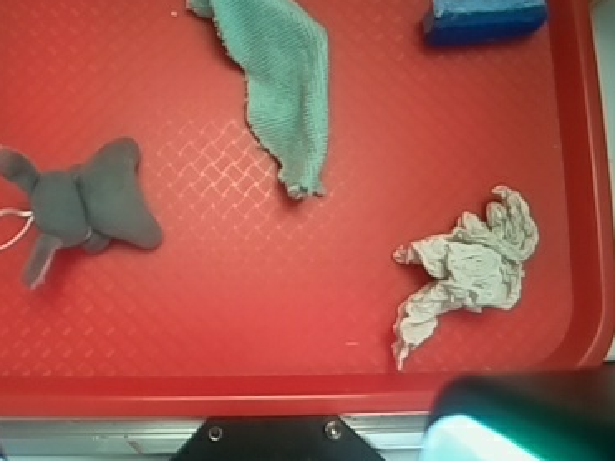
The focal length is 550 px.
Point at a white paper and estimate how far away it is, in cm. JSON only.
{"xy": [473, 264], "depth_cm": 26.7}
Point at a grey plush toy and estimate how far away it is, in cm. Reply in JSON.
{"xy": [83, 208], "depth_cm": 27.3}
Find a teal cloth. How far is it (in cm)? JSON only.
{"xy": [280, 63], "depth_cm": 28.4}
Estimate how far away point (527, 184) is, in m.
0.302
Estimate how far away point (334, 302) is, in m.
0.296
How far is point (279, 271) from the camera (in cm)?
29.7
